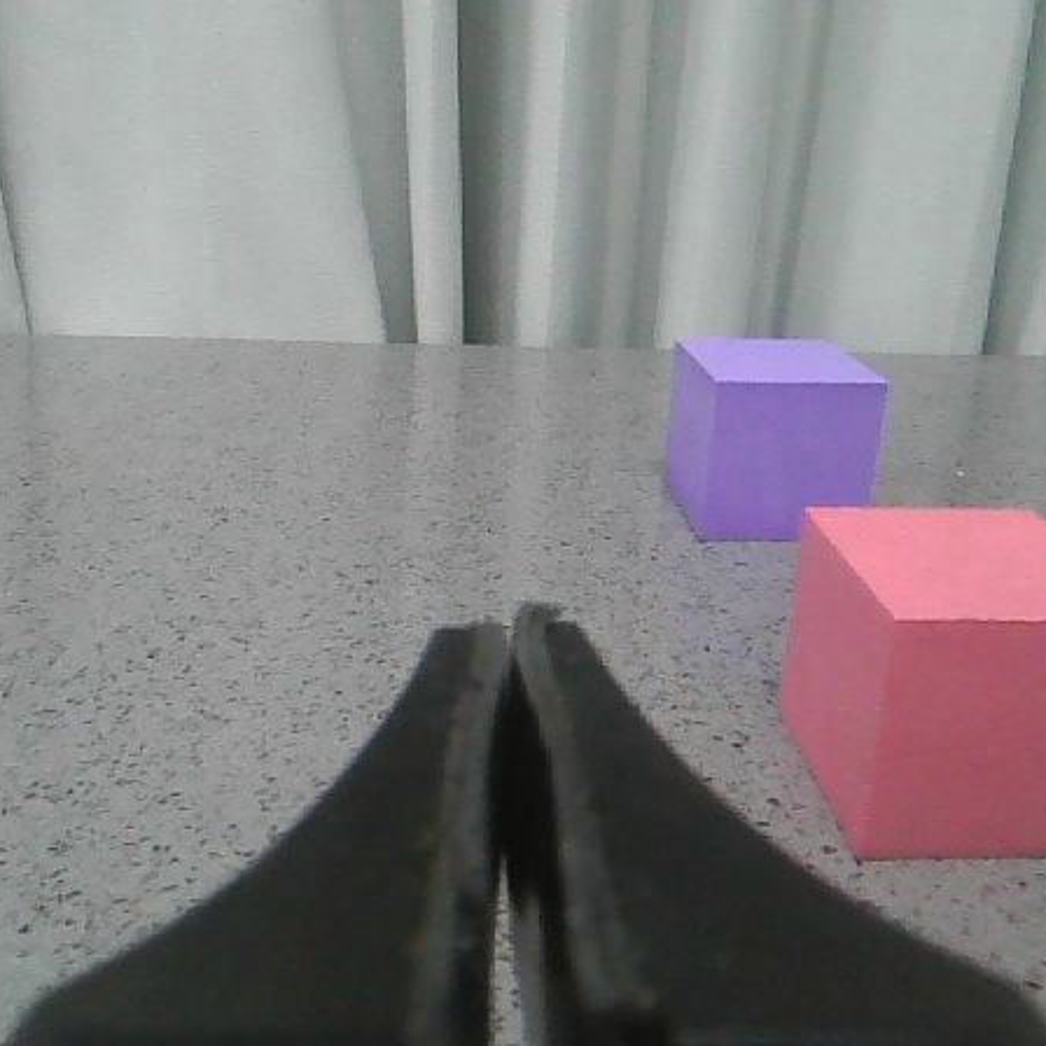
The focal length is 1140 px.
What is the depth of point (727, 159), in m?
0.644
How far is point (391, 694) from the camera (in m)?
0.308
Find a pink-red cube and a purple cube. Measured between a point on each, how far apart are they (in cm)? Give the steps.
Pink-red cube: at (970, 673), depth ~ 23.8 cm
Purple cube: at (773, 435), depth ~ 39.7 cm
Difference across the image ~ 4.9 cm
Depth difference = 39.7 - 23.8 = 15.9 cm
Total distance = sqrt(difference across the image**2 + depth difference**2) = sqrt(4.9**2 + 15.9**2) = 16.6 cm
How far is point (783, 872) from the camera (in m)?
0.073
